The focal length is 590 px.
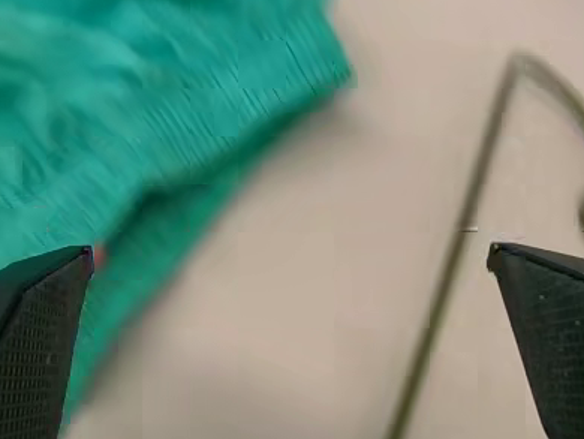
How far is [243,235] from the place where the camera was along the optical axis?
172mm

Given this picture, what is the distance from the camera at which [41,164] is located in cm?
15.1

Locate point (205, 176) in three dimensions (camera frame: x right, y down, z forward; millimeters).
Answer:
(-26, -13, 173)

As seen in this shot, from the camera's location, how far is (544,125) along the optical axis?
245mm

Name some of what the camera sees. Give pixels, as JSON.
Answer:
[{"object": "thin dark wire hanger", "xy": [458, 240]}]

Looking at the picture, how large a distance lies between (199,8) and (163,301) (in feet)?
0.318

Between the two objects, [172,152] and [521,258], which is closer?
[521,258]

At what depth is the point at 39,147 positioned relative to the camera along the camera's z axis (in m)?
0.153

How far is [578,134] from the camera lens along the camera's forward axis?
248mm

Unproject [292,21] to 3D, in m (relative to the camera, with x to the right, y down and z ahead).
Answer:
(0.000, -0.064, 0.191)

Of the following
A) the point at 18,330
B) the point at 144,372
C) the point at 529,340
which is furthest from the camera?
the point at 144,372

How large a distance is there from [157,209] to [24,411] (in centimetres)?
9.8

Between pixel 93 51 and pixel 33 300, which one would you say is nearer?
pixel 33 300

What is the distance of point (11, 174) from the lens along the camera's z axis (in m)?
0.148

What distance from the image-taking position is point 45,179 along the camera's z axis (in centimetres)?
14.9

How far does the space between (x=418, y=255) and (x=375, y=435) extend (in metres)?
0.060

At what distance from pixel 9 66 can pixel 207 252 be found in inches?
3.07

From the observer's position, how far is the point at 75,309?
9.1 cm
